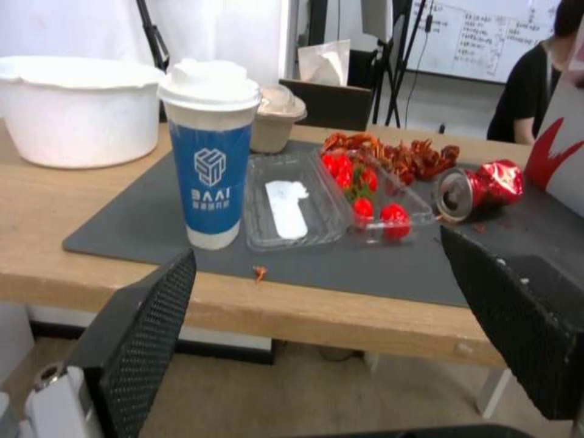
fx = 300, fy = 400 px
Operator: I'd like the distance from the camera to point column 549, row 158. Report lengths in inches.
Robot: 20.7 in.
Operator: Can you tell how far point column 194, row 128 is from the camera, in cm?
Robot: 24.2 cm.
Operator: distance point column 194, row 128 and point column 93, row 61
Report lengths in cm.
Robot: 44.1 cm.
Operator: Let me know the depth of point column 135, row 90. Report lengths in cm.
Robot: 41.6 cm.
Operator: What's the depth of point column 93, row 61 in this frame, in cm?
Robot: 53.8 cm.
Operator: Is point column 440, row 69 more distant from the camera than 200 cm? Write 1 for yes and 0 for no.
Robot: 1
